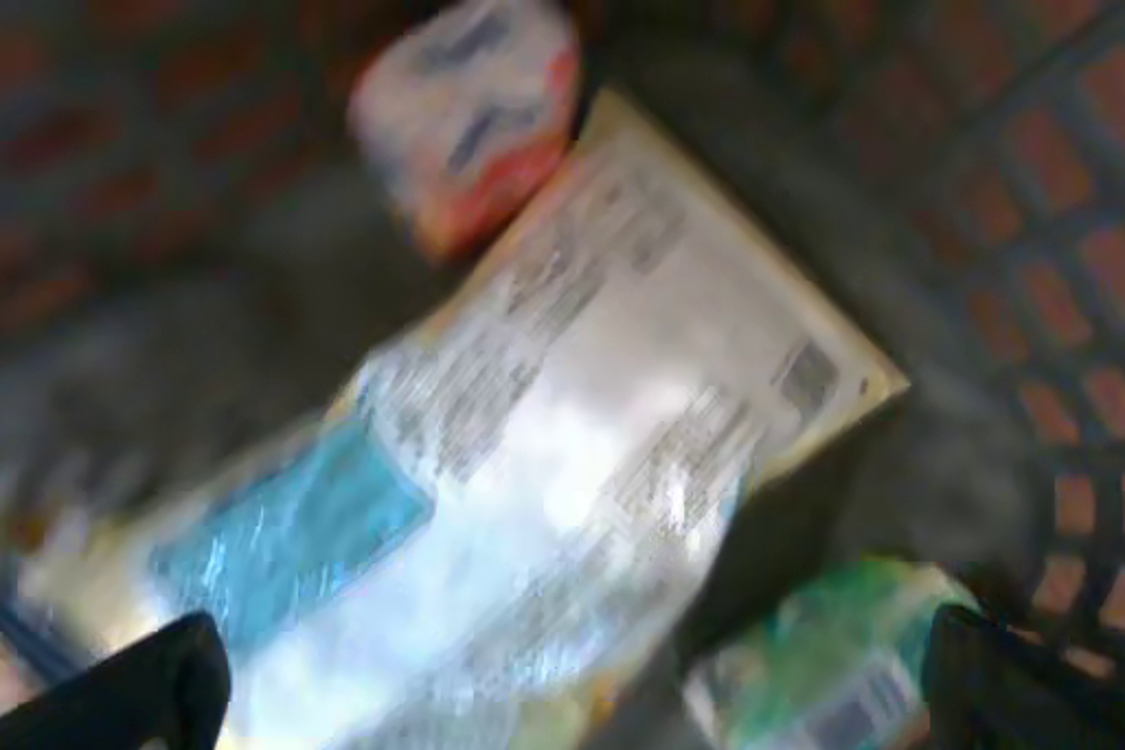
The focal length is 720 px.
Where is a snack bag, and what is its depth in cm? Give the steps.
Pixel: (463, 95)
Opposite edges: (382, 177), (577, 53)
Size in the image = sqrt((577 - 382)^2 + (177 - 53)^2) = 231 px
Actual size ≈ 5.6 cm
Depth = focal length * actual size / size in the image = 720 * 5.6 / 231 = 17.5 cm
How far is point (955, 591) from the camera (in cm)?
18.7
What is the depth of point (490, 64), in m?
0.160
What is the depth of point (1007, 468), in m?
0.239
